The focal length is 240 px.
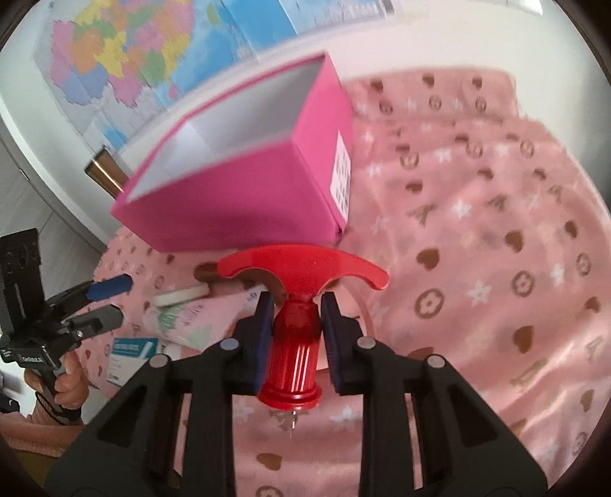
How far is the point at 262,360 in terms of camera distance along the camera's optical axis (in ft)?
0.252

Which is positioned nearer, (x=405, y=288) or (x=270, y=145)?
(x=270, y=145)

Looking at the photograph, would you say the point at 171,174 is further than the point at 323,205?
Yes

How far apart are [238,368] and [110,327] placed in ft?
0.420

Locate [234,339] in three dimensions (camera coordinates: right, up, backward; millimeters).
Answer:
(-23, -37, -80)

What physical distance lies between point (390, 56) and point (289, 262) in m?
0.337

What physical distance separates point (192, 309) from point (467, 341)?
19.0cm

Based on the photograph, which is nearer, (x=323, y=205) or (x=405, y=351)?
(x=405, y=351)

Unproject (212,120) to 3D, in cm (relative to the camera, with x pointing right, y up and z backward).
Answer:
(-15.3, 21.7, -36.8)

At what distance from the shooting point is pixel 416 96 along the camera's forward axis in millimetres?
260

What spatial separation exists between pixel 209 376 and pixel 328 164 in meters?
0.153

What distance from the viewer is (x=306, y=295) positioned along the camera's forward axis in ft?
0.366

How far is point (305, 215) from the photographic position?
0.173 metres

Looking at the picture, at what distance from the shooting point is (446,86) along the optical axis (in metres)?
0.228

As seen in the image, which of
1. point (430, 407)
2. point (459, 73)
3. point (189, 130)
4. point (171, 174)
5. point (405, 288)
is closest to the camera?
point (430, 407)

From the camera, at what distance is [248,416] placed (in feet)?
0.434

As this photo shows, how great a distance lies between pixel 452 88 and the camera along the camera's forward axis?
227 millimetres

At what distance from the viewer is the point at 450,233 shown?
15.5cm

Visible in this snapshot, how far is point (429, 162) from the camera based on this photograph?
0.203 metres

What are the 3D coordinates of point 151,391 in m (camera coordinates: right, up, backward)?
(-0.043, -0.045, -0.049)

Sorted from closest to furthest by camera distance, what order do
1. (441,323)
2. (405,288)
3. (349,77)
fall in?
(441,323) → (405,288) → (349,77)

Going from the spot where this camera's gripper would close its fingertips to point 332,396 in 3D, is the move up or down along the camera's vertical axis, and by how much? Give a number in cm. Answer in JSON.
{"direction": "down", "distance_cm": 6.1}

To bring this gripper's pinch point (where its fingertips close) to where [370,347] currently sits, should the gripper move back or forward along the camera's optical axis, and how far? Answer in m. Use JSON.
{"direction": "back", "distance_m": 0.055}

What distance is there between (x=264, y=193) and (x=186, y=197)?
0.074m

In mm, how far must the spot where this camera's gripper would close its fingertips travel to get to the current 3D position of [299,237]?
82

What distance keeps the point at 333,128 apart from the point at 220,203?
116 millimetres

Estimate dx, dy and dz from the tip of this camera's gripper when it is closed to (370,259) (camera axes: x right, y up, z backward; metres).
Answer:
(0.056, 0.021, -0.044)
